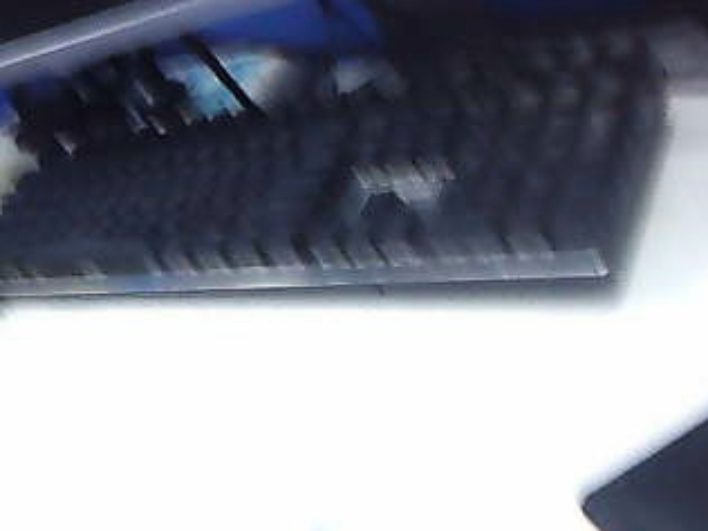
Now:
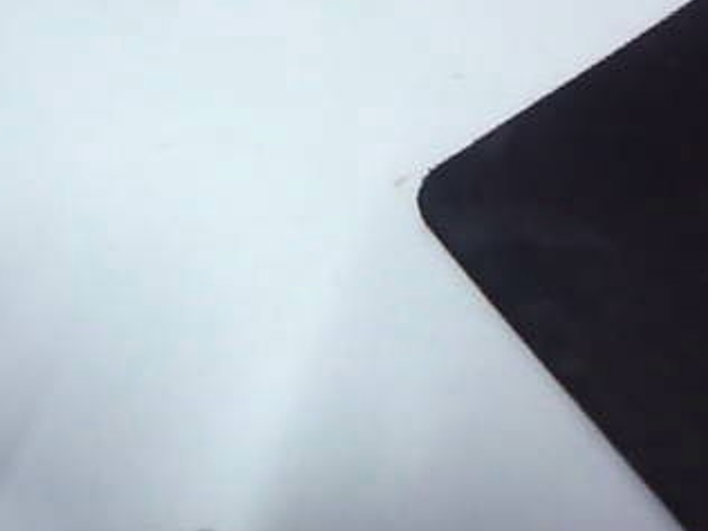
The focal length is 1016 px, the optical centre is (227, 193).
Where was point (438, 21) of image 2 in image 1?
[582, 414]
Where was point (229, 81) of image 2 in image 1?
[464, 444]
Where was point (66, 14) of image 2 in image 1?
[356, 401]
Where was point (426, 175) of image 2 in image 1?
[584, 498]
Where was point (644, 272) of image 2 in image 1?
out of view
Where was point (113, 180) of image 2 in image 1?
[402, 498]
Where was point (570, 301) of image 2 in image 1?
out of view
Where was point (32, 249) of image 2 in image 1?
out of view
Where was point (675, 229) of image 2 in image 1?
out of view
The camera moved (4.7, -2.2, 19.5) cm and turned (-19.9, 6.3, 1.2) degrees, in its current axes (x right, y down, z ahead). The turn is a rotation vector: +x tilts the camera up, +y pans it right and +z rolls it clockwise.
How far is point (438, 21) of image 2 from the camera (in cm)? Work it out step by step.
Same point in image 1: (582, 414)
Lens distortion: small
With the camera's turn undone = (582, 414) rotated by (19.9, -6.3, -1.2) degrees = (457, 49)
Disparity in y = 49 − 21 = 28 px
Pixels from centre = 49 − 193 = -144 px
Depth = (focal length × move down − pixels from centre × move ahead) ÷ disparity = (1016 × (-2.2) − (-144) × 19.5) ÷ 28 = (-2235.2 − (-2808)) ÷ 28 = 572.8 ÷ 28 = 20.5 cm
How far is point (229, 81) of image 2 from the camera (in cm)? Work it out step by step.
Same point in image 1: (464, 444)
Lens distortion: small
With the camera's turn undone = (464, 444) rotated by (19.9, -6.3, -1.2) degrees = (345, 81)
Disparity in x = 345 − 229 = 116 px
Pixels from centre = 345 − 227 = 118 px
Depth = (focal length × move right − pixels from centre × move ahead) ÷ disparity = (1016 × 4.7 − 118 × 19.5) ÷ 116 = (4775.2 − 2301) ÷ 116 = 2474.2 ÷ 116 = 21.3 cm
